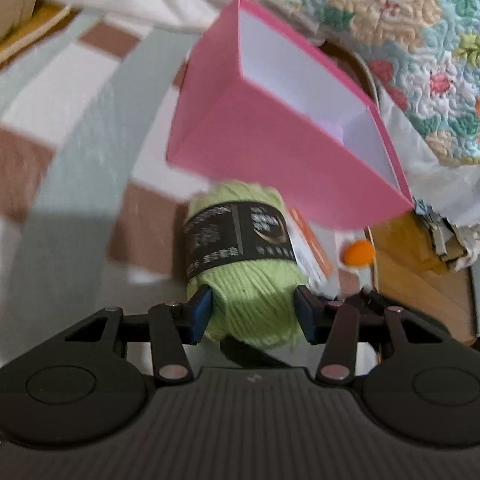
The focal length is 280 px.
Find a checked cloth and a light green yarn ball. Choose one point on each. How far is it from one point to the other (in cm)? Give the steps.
Checked cloth: pixel (45, 129), depth ≈ 15.9 cm
Light green yarn ball: pixel (249, 295), depth ≈ 14.4 cm
Difference across the image ≈ 19.5 cm
Depth difference = 15.9 - 14.4 = 1.5 cm
Distance = √(difference across the image² + depth difference²) = √(19.5² + 1.5²) = 19.6 cm
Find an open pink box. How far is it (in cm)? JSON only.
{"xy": [268, 158], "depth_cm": 22.3}
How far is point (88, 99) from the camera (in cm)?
19.2
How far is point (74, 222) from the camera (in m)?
0.158
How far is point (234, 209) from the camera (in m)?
0.171
